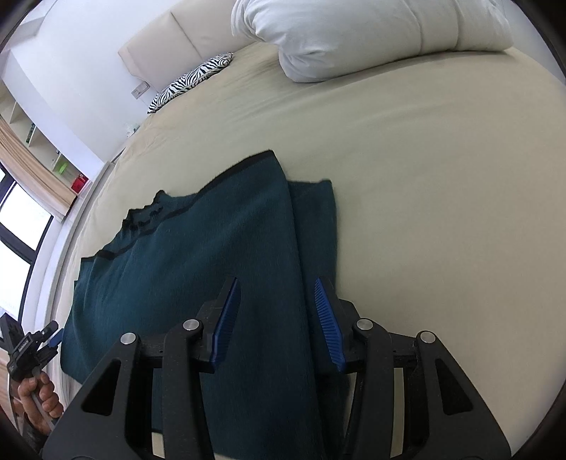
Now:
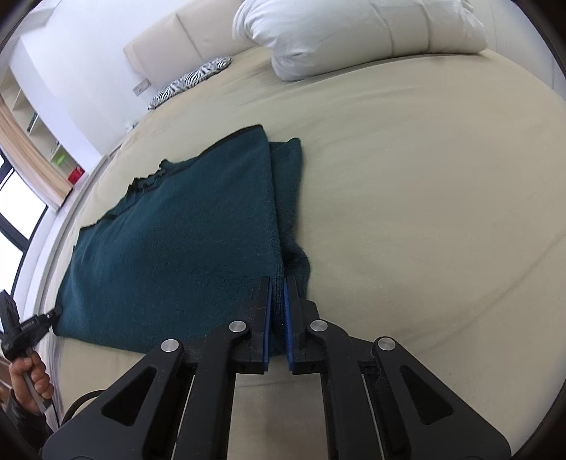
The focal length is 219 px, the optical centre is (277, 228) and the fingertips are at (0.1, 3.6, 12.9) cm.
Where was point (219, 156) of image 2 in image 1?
[223, 198]
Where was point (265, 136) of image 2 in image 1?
[280, 170]
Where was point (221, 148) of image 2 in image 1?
[225, 184]
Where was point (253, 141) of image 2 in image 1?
[265, 177]
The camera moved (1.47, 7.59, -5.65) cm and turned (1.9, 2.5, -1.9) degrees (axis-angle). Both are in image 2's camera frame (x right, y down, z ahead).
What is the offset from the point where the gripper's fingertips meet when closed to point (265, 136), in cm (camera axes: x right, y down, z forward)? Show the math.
Match in image 1: (280, 170)
Lens distortion: too large to triangulate
Estimated depth ≈ 27.8 cm
Right of the camera ≈ -1.7 cm
Down from the camera ≈ -12.4 cm
Offset = (right, down, depth) - fingertips = (-1.7, -12.4, 27.8) - (0.1, 3.6, 12.9) = (-1.8, -16.0, 14.9) cm
Between the fingers? no
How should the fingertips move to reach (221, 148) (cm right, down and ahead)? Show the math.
Match in image 1: (225, 184)
Lens distortion: too large to triangulate
Estimated depth ≈ 29.9 cm
Right of the camera ≈ -8.2 cm
Down from the camera ≈ -11.8 cm
Offset = (right, down, depth) - fingertips = (-8.2, -11.8, 29.9) - (0.1, 3.6, 12.9) = (-8.3, -15.4, 17.0) cm
Between the fingers? no
